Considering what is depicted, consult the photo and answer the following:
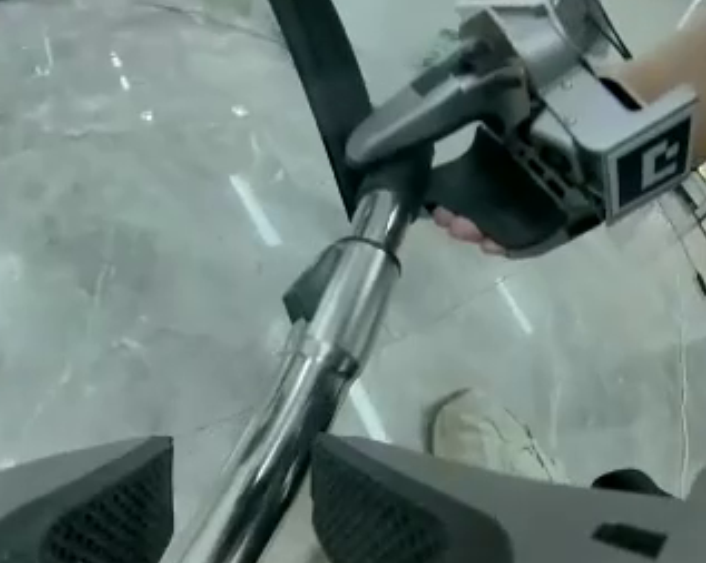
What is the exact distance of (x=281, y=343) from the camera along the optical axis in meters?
0.318

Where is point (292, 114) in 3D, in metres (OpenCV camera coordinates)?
(-0.091, -0.291, 0.545)

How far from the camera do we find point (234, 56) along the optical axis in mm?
592

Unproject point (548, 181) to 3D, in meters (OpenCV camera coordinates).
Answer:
(0.116, -0.056, 0.193)

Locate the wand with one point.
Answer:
(299, 377)

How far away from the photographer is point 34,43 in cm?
37.3

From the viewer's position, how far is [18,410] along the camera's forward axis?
168 millimetres

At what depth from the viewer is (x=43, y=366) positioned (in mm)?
194

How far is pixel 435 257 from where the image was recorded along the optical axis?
0.500 metres

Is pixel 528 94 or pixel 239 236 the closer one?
pixel 528 94

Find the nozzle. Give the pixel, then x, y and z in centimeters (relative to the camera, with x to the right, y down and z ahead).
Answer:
(312, 78), at (-1.8, -12.4, 18.9)

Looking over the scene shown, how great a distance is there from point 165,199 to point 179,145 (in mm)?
105

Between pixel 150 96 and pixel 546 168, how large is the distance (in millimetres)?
525

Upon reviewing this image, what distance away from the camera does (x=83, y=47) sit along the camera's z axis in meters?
0.420

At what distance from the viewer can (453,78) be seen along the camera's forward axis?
0.178 m

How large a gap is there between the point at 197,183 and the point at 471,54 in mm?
322

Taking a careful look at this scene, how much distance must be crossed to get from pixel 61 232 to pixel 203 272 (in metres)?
0.159

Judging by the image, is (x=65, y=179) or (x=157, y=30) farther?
(x=157, y=30)

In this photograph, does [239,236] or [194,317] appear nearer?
[194,317]
